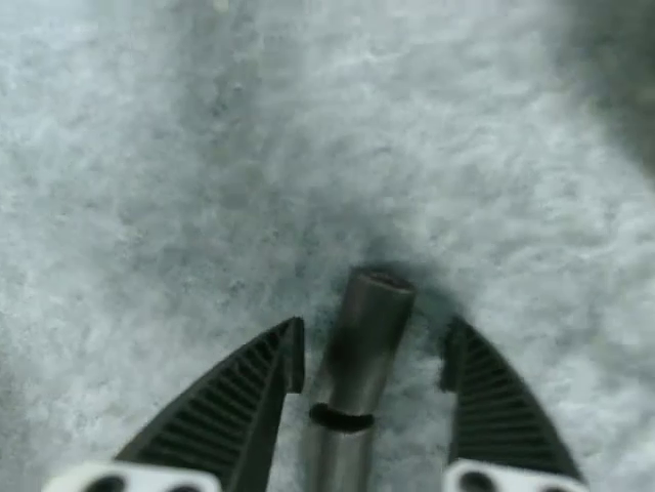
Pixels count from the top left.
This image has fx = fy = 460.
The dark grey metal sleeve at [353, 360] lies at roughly 111 mm from the camera.
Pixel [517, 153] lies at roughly 104 mm from the camera.
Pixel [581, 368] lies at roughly 105 mm from the camera.
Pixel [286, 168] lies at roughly 120 mm from the camera.
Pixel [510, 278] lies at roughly 107 mm from the camera.
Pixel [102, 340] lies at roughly 143 mm from the camera.
